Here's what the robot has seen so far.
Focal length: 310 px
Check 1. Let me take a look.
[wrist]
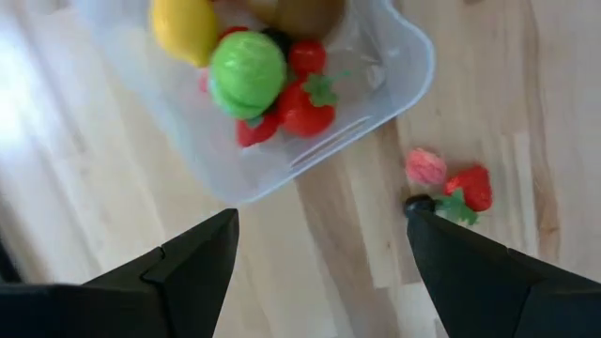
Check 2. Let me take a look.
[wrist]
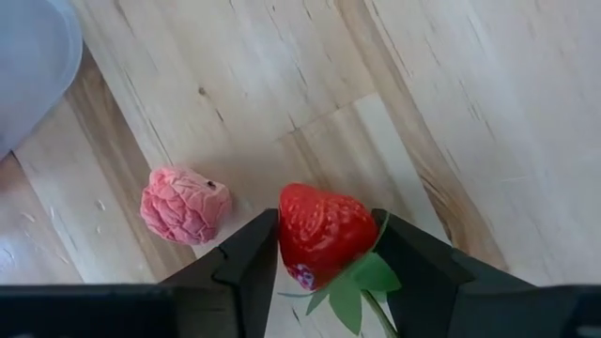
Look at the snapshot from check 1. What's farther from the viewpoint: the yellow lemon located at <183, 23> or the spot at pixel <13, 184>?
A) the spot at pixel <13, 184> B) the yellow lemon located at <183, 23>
A
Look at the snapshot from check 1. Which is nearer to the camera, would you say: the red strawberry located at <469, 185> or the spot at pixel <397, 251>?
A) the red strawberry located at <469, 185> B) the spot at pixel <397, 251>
A
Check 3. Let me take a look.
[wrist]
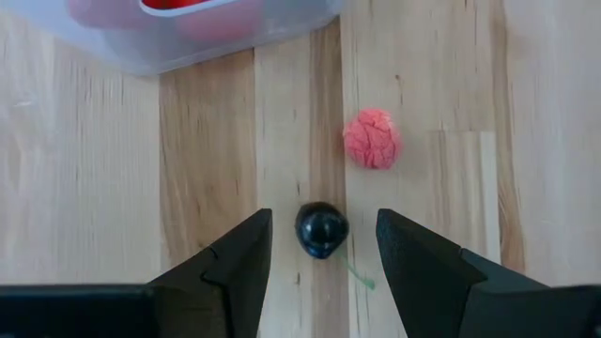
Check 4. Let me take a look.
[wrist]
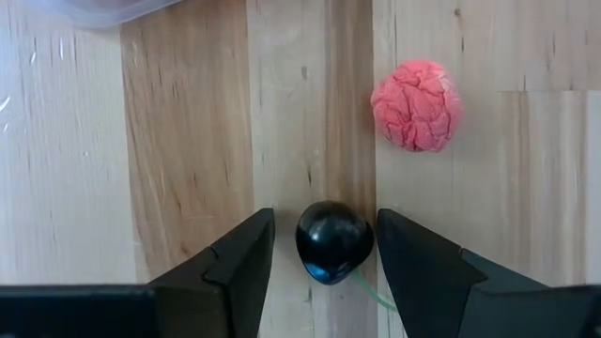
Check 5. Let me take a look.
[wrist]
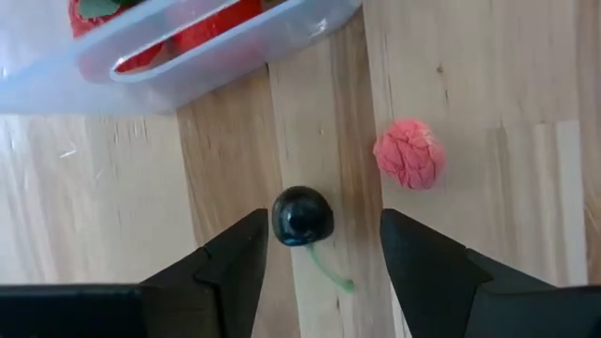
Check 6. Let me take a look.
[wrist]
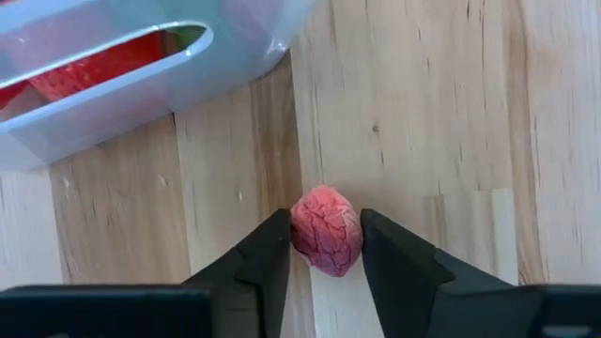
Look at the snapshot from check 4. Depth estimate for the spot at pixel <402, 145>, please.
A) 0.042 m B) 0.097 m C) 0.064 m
B
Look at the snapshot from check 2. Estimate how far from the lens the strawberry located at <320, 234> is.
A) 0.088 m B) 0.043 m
A
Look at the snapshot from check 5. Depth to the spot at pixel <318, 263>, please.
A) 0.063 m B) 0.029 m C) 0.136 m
C
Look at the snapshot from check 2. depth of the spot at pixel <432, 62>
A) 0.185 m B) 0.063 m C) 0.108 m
C
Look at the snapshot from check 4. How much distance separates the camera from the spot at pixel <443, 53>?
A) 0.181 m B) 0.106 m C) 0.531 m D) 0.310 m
B
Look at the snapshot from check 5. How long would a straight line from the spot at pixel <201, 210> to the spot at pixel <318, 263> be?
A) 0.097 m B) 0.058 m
B
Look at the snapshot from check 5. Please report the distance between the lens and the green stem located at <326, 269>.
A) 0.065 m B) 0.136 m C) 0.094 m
B
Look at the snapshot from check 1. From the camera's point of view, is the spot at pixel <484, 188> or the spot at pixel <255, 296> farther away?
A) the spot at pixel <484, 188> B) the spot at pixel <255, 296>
B
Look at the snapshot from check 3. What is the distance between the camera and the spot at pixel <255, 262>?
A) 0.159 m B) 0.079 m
B
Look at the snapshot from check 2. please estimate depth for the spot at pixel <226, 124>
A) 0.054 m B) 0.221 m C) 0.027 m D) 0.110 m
D
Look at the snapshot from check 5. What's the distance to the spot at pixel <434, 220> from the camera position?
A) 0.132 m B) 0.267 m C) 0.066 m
A
